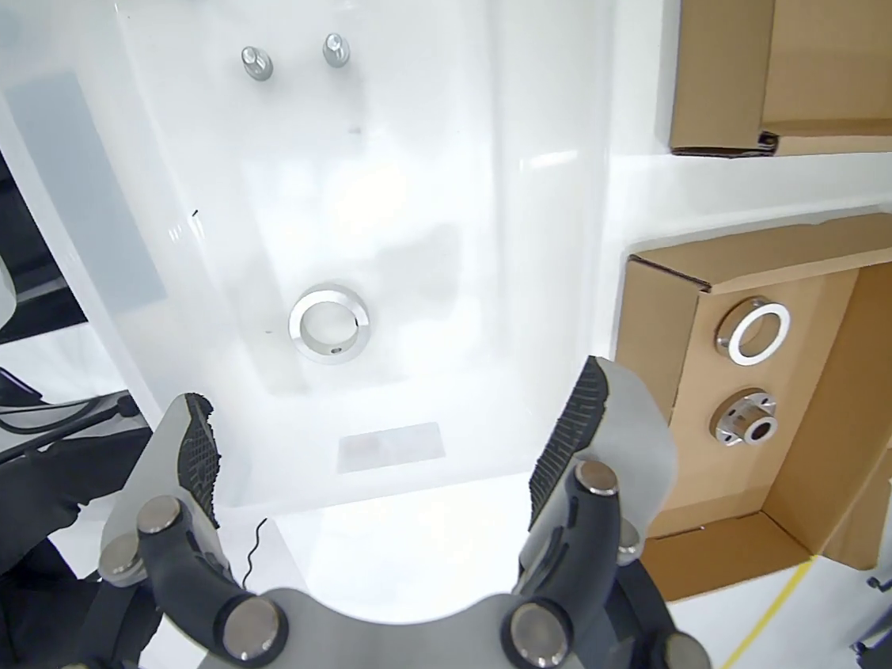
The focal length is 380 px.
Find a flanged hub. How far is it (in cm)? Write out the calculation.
Location: (745, 419)
Edge pixels: (712, 419), (775, 415)
Apparent size = √((775 − 712)² + (419 − 415)²) = 63 px
Real size ≈ 4.7 cm
Distance = focal length × real size / apparent size = 380 × 4.7 / 63 = 28.3 cm
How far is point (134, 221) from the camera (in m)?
0.209
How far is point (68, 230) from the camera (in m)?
0.209
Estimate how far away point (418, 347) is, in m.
0.263
